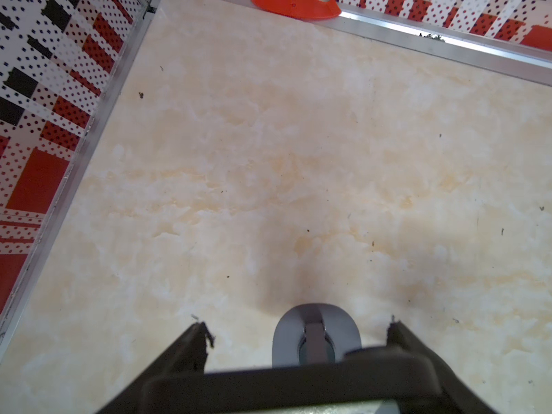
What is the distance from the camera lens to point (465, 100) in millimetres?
238

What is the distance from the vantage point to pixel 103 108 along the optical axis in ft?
1.093

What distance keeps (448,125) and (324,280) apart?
0.670 ft

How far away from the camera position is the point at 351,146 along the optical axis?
0.244 metres

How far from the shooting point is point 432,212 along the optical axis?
22.4 cm

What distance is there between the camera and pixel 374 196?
233 millimetres

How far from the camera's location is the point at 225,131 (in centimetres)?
26.2

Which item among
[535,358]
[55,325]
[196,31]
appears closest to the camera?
[535,358]

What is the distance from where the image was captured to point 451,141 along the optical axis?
233 mm

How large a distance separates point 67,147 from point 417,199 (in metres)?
0.424

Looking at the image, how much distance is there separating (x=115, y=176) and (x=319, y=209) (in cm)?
22.0

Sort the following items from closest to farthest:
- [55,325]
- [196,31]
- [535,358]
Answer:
[535,358]
[55,325]
[196,31]

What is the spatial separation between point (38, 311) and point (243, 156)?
24.6cm

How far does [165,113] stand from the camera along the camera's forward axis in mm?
273

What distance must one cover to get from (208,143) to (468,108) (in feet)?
0.939

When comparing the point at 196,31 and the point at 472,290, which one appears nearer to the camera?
the point at 472,290

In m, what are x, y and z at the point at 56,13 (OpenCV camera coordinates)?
(-0.233, -0.194, 0.271)

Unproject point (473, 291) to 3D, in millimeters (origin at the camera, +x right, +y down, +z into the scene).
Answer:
(190, 76, 209)

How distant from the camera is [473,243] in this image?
0.705 feet

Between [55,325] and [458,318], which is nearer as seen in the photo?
[458,318]

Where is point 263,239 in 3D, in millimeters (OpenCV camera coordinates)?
(-12, 31, 239)

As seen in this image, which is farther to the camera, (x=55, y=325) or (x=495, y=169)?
(x=55, y=325)

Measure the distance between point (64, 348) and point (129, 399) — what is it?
0.849ft
